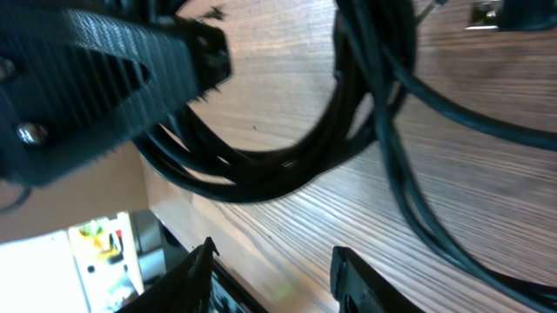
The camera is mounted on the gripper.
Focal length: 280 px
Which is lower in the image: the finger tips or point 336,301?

point 336,301

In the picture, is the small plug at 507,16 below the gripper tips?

no

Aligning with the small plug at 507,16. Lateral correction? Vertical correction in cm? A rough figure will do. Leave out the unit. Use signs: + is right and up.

(+12, +8)

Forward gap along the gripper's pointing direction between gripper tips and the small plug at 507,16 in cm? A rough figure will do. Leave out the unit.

9

